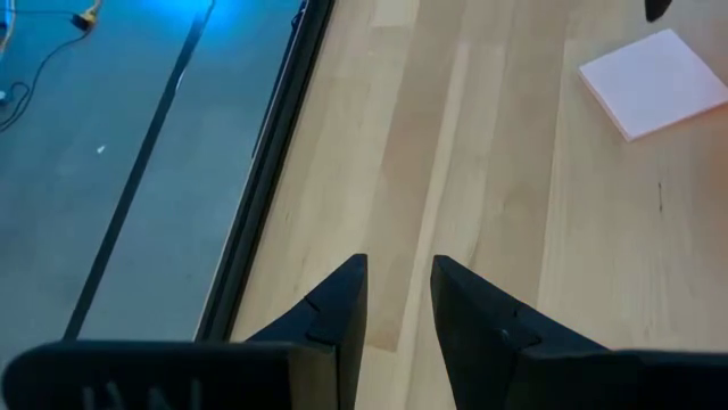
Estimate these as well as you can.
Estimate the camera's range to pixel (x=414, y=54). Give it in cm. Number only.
36.7

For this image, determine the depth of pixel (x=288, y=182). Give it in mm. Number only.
358

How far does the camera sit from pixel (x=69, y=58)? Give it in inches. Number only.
80.3

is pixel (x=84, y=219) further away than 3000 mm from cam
no

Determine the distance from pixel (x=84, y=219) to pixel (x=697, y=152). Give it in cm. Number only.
201.0

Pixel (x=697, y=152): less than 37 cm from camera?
yes

